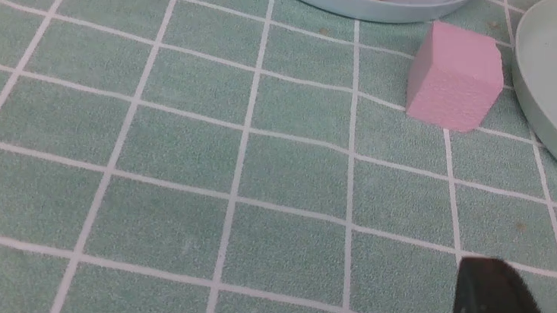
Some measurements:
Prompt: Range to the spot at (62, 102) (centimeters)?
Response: ~27.0 cm

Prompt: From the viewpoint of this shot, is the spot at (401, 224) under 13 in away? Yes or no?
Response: yes

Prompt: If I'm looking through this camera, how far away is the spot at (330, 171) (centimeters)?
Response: ~28.1 cm

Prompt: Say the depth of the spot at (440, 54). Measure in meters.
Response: ~0.296 m

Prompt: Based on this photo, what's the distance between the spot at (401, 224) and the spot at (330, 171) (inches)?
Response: ~1.4 in

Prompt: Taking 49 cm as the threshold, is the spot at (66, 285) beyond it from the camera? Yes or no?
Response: no

